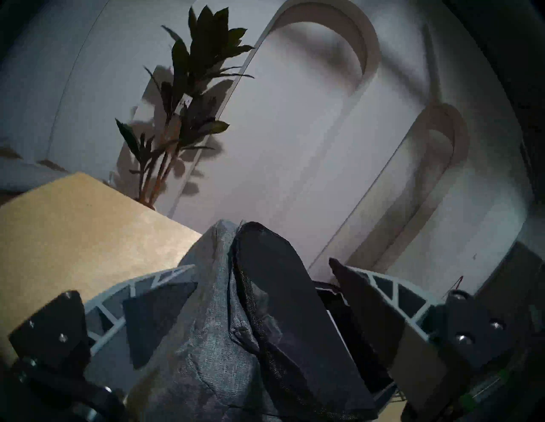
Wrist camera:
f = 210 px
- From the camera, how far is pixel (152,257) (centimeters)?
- about 40 centimeters
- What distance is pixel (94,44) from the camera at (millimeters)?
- about 1154 millimeters
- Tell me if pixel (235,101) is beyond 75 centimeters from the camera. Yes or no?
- yes
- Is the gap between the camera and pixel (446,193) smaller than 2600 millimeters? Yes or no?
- yes
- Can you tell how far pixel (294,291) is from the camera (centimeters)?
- about 26 centimeters
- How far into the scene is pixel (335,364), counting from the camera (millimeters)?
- about 187 millimeters
